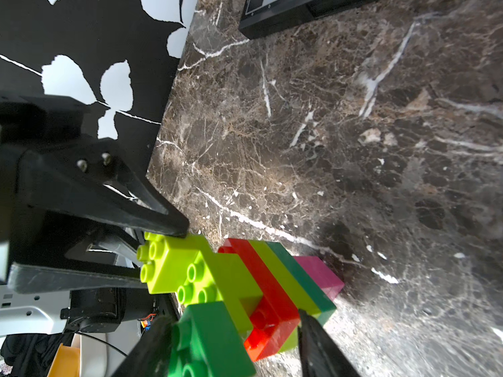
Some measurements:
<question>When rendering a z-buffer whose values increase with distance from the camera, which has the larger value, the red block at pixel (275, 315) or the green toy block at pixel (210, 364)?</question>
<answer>the red block</answer>
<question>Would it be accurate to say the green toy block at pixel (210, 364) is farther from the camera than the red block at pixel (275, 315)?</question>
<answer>no</answer>
